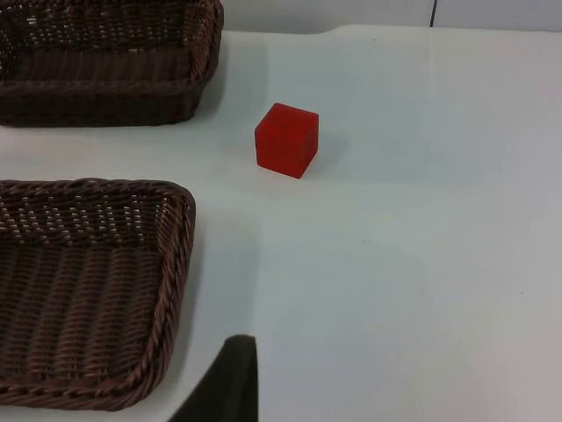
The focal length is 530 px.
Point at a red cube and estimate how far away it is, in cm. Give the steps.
Location: (287, 140)
Edges: (277, 172), (295, 108)
Apparent size = sqrt((295 - 277)^2 + (172 - 108)^2) = 66 px
Physical size ≈ 6.7 cm
Depth = focal length * physical size / apparent size = 530 * 6.7 / 66 = 53.8 cm
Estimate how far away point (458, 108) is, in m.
0.60
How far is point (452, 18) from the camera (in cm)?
70.2
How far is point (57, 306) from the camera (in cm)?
44.2
